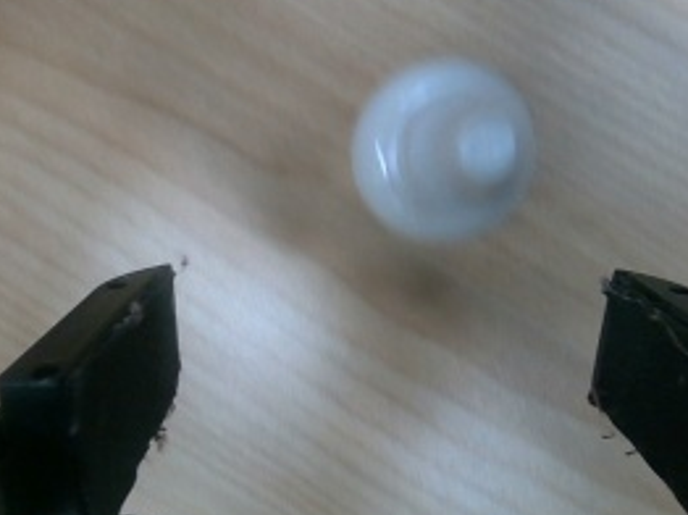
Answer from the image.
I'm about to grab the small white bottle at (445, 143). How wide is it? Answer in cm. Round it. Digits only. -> 5
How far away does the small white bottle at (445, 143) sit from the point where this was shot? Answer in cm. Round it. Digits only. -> 14
